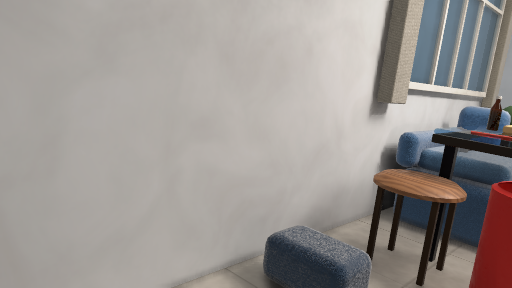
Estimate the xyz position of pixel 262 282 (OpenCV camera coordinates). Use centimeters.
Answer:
(2.8, 60.7, 178.2)

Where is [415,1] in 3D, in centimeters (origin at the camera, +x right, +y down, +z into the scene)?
(95.4, -85.3, 243.4)

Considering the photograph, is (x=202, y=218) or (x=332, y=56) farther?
(x=332, y=56)

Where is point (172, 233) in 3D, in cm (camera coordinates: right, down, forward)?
(-32.9, 35.2, 160.2)

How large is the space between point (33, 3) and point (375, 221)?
5.638 ft

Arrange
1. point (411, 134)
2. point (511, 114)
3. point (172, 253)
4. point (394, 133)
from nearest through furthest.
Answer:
point (172, 253) → point (411, 134) → point (394, 133) → point (511, 114)

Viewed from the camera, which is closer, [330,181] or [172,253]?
[172,253]

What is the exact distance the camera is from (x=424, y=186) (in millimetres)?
1878

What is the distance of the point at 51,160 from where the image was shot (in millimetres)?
1208

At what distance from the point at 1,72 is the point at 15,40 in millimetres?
92

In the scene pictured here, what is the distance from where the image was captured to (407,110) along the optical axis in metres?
2.96

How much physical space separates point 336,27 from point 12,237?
1703 mm

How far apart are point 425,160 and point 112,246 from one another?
2.09 m

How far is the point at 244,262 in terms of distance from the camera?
1.95 meters

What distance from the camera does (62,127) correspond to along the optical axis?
47.69 inches

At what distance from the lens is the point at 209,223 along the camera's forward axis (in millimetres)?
1739

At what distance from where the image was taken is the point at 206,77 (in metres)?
1.56

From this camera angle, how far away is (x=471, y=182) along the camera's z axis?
98.94 inches

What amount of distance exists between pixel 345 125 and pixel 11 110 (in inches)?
68.60

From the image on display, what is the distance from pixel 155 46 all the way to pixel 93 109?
299 millimetres

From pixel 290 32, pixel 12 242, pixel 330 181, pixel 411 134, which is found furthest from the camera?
pixel 411 134

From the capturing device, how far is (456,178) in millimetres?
2579

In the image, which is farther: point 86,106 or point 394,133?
point 394,133
